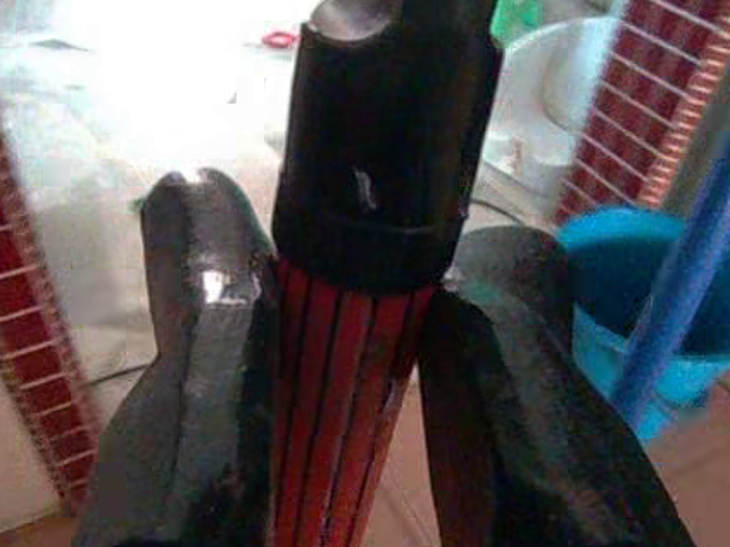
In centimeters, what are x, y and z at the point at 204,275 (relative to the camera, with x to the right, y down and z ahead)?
(-1.8, 0.0, 7.9)

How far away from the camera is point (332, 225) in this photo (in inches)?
3.07

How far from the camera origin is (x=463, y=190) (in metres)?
0.082

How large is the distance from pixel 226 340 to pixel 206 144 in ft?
4.567

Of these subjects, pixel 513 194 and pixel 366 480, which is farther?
pixel 513 194

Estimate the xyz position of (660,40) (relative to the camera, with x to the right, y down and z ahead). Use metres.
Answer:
(0.408, -0.324, 1.000)

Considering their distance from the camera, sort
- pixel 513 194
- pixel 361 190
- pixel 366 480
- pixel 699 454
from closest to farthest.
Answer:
1. pixel 361 190
2. pixel 366 480
3. pixel 699 454
4. pixel 513 194

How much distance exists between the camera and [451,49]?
67 millimetres

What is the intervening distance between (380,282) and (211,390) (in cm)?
2.6

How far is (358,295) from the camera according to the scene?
0.083m

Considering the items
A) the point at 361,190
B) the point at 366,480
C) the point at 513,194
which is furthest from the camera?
the point at 513,194

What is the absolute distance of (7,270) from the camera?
0.568 metres

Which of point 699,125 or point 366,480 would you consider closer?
point 366,480

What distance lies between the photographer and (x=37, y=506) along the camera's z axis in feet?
2.733

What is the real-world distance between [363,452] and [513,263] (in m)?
0.034

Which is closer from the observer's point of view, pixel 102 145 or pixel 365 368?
pixel 365 368

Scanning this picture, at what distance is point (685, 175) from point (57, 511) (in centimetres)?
99.3

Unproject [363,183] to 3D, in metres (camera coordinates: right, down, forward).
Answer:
(0.000, -0.010, 0.074)

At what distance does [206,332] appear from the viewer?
0.228 feet

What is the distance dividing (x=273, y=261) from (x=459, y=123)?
2.9 cm

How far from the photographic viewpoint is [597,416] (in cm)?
6.9

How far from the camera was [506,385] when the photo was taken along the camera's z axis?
69 mm

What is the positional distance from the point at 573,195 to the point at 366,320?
3.960ft
